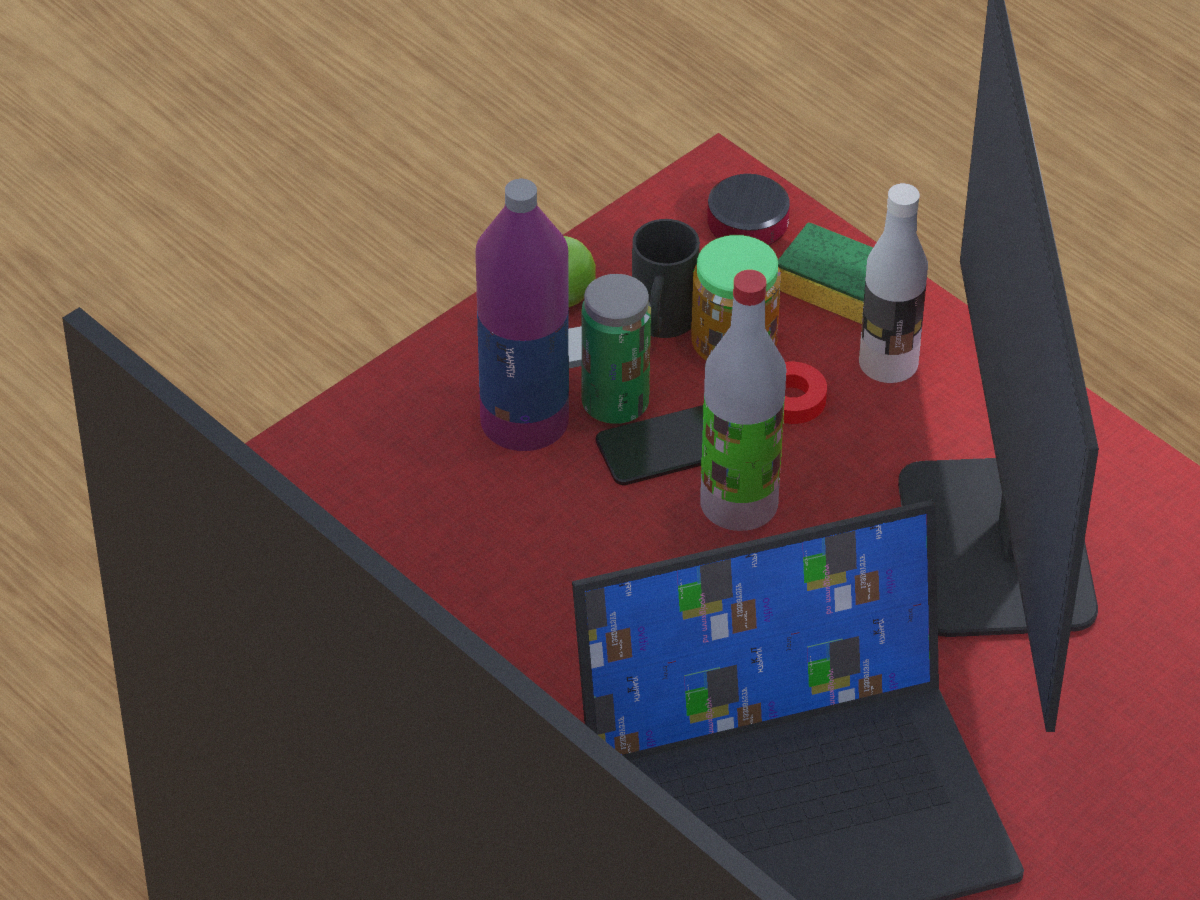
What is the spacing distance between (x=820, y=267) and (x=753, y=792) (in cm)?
65.7

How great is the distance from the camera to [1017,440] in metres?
3.287

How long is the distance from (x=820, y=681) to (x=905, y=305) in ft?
1.451

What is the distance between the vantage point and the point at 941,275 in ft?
16.384

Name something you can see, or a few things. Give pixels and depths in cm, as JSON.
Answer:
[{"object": "can", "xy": [748, 208], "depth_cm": 374.1}, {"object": "sponge", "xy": [826, 271], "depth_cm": 367.3}]

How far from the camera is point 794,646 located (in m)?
3.264

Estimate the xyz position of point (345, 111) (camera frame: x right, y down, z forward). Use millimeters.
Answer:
(-368, -490, 5219)

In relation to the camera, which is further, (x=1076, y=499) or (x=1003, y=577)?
(x=1003, y=577)

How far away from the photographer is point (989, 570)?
3.439 meters

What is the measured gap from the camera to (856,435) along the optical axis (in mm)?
3571

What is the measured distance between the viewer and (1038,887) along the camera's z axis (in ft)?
10.497

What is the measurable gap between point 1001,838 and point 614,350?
24.63 inches

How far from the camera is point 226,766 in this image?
354.5cm

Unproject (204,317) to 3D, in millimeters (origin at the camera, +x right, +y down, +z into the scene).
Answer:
(-541, -181, 4932)

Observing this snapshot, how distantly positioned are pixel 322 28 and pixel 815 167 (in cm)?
77.8

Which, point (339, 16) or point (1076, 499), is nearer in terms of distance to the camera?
point (1076, 499)

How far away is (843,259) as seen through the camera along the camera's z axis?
3.685m

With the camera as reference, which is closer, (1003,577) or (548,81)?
(1003,577)
